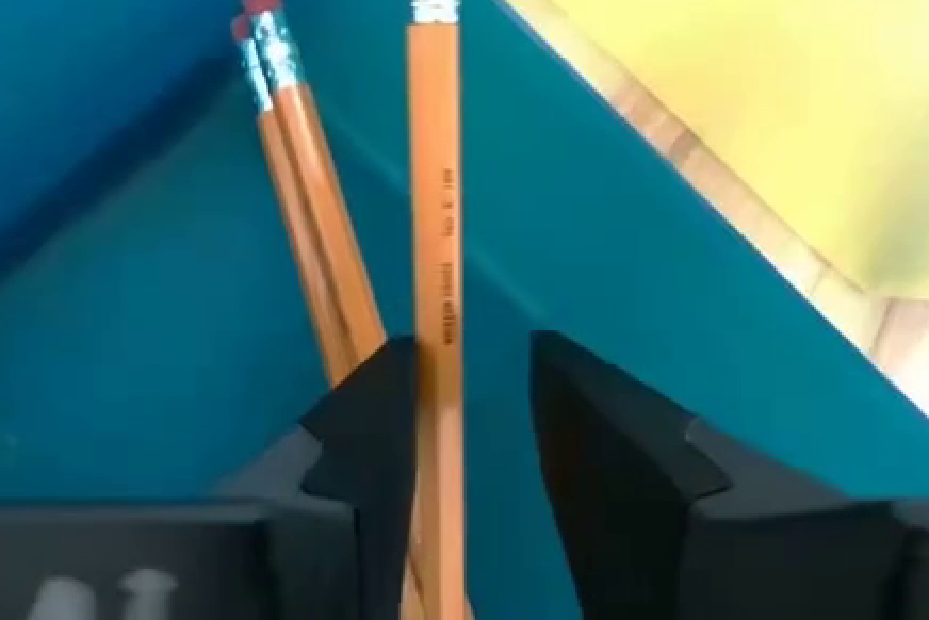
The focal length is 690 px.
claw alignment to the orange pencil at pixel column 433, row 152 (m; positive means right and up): [-0.007, +0.035]
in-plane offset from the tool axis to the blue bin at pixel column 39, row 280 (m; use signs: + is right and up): [-0.085, +0.001]
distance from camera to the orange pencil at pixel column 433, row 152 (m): 0.094
